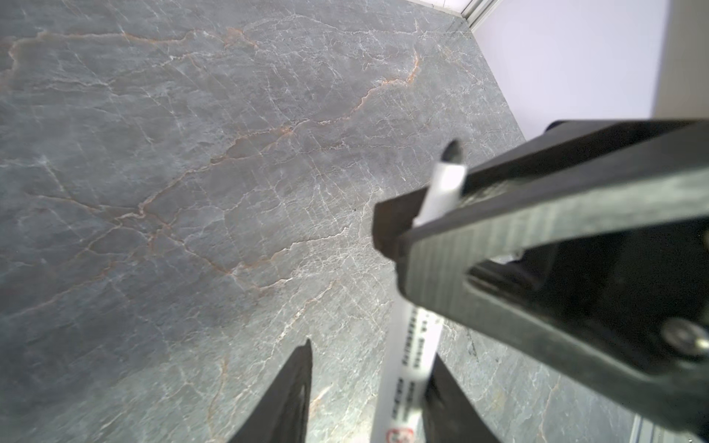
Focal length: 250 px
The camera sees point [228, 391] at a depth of 152 mm.
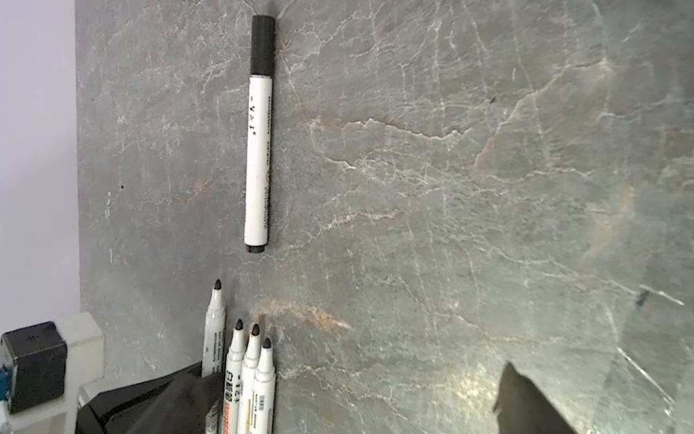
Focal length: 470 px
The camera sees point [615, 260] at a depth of 152 mm.
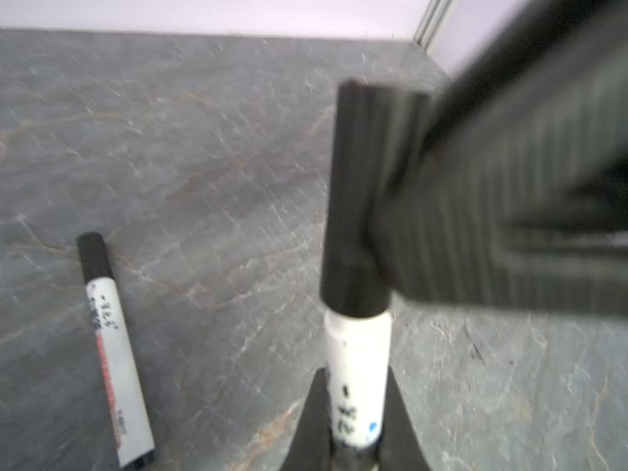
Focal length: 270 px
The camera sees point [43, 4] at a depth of 302 mm.
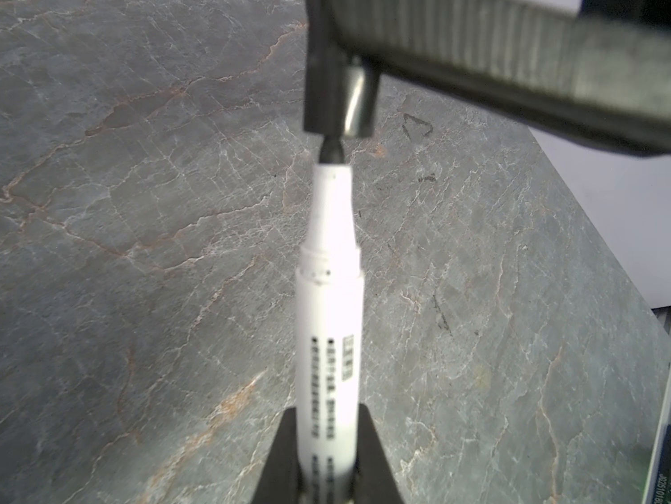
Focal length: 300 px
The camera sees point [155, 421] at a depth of 151 mm.
